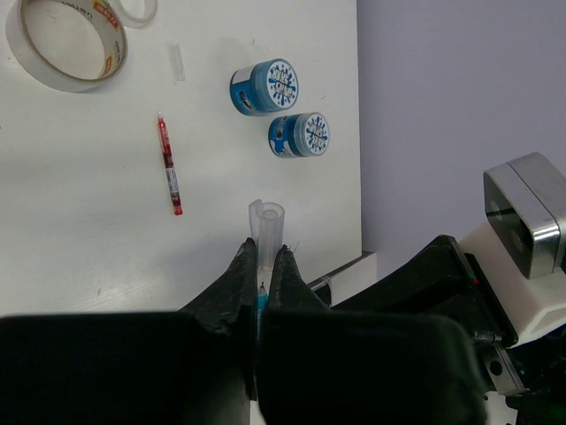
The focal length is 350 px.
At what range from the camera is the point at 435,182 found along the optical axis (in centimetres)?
69.1

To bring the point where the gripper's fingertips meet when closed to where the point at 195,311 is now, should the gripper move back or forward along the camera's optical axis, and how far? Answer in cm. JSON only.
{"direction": "back", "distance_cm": 7.1}

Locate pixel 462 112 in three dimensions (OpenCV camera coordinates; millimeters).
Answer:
(331, -191, 634)

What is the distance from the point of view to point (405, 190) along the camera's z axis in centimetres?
73.3

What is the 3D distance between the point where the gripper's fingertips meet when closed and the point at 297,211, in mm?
452

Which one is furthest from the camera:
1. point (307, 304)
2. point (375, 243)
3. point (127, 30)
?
point (375, 243)

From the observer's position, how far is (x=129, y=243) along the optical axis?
1.268 ft

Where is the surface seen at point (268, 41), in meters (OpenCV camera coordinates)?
(-0.022, -0.260, 0.515)

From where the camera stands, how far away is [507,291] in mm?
165

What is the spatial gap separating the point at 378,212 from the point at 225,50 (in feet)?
1.59

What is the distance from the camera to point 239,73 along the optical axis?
0.47 metres

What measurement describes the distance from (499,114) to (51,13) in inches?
25.67

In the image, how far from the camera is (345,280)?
0.71m

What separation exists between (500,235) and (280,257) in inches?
4.56

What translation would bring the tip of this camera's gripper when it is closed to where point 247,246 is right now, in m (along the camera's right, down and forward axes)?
(-0.008, -0.004, -0.010)

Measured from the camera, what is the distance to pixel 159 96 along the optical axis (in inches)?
15.67

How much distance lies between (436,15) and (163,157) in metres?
0.56

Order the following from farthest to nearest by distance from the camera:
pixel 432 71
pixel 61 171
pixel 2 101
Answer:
1. pixel 432 71
2. pixel 61 171
3. pixel 2 101

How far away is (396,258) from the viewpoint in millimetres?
776

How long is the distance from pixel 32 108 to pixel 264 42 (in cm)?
32.4

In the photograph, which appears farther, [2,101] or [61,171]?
[61,171]

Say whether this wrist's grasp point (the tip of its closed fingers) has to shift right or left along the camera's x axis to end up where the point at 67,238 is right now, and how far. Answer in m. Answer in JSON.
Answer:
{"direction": "left", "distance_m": 0.207}

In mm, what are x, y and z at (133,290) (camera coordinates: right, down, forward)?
(-171, 86, 395)

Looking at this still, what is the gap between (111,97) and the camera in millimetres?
359

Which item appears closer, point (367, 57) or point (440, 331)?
point (440, 331)

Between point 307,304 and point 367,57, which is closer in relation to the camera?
point 307,304

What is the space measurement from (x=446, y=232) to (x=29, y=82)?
0.69m
